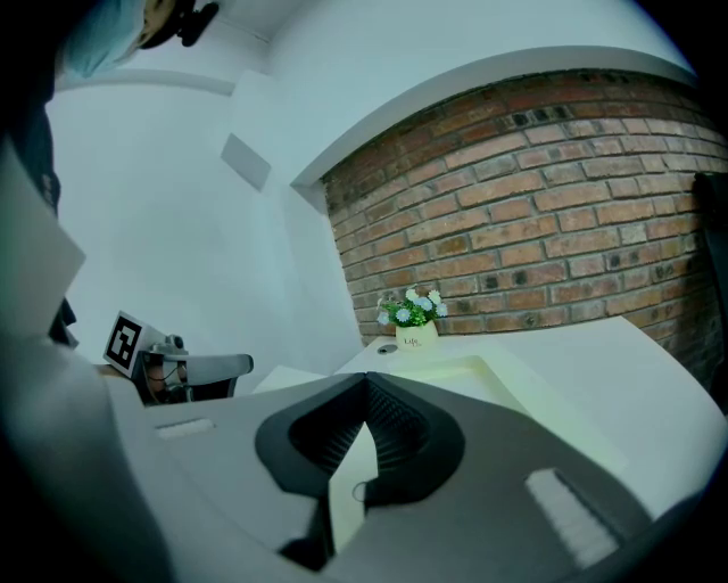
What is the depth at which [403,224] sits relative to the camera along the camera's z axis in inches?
20.10

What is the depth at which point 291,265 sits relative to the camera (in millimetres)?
556

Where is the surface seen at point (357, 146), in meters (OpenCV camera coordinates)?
(-0.030, -0.468, 0.463)

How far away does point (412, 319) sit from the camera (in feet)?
1.45

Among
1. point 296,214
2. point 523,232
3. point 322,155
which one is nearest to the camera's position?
point 523,232

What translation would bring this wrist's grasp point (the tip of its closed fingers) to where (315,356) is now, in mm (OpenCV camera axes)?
(-175, 184, 467)

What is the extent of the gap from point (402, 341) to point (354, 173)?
1.974 ft

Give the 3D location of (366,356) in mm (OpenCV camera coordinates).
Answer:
(-1, 211, 521)

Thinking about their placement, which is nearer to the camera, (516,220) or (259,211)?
(516,220)

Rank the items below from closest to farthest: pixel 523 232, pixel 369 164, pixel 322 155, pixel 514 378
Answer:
pixel 514 378 → pixel 523 232 → pixel 322 155 → pixel 369 164

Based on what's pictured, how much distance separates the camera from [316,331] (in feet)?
1.93

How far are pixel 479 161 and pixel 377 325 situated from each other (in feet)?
2.05

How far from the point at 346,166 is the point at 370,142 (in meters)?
0.13

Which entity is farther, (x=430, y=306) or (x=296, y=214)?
(x=296, y=214)

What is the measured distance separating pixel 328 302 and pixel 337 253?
20.7 centimetres

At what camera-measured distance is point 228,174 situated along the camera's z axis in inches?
19.68

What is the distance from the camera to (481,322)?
0.43 metres

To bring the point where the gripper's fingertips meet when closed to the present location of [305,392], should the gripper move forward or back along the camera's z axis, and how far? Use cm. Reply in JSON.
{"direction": "back", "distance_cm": 3.3}

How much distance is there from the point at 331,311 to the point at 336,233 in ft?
1.02

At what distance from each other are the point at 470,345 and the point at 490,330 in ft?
0.29

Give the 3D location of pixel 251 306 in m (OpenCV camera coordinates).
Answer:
(-0.408, 0.059, 0.542)

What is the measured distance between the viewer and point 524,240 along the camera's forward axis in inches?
12.97

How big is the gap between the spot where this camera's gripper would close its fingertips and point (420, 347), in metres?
0.40

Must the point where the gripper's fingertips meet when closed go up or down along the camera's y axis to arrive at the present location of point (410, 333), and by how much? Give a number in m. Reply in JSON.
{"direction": "down", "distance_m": 0.067}

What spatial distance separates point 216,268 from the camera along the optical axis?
1.534ft

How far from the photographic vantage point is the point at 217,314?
0.46m

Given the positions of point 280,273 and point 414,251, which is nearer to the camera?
point 414,251
